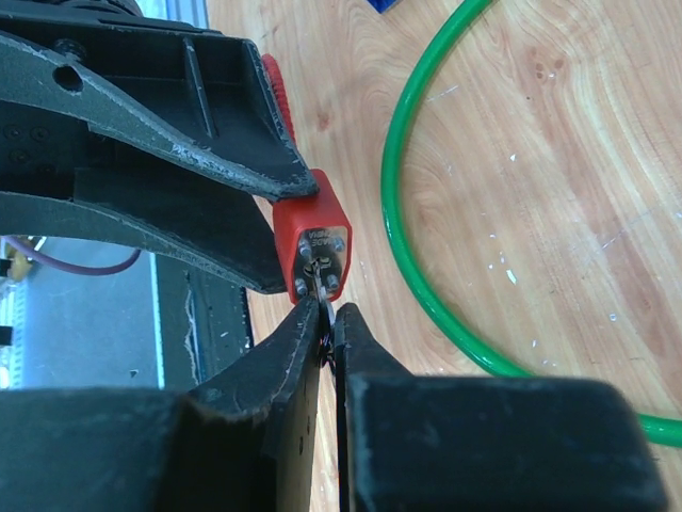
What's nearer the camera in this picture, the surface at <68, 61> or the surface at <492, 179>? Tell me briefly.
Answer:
It looks like the surface at <68, 61> is nearer.
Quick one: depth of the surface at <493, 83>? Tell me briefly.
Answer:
About 28.3 centimeters.
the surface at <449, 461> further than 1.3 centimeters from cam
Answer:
yes
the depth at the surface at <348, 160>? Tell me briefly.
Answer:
Maybe 34.6 centimeters.
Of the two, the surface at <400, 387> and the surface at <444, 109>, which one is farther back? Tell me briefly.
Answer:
The surface at <444, 109> lies farther out.
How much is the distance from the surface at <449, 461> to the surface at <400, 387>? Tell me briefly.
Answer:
About 0.6 centimeters, straight-line.
